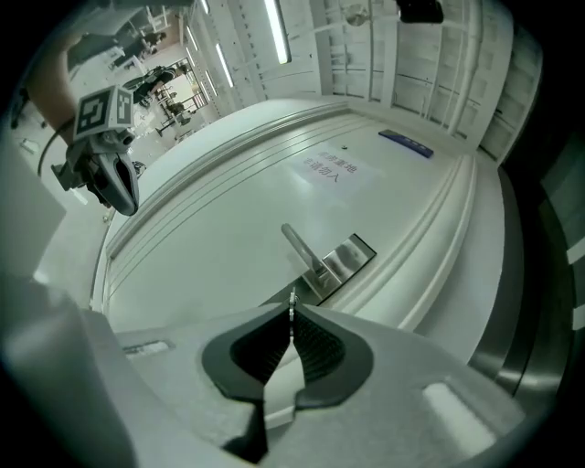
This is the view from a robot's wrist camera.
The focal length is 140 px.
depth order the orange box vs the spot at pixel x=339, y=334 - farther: Not in this picture.
lock plate in frame: Yes.
the spot at pixel x=215, y=167 depth value: 0.642 m.
the spot at pixel x=274, y=131 z distance from camera: 0.691 m.
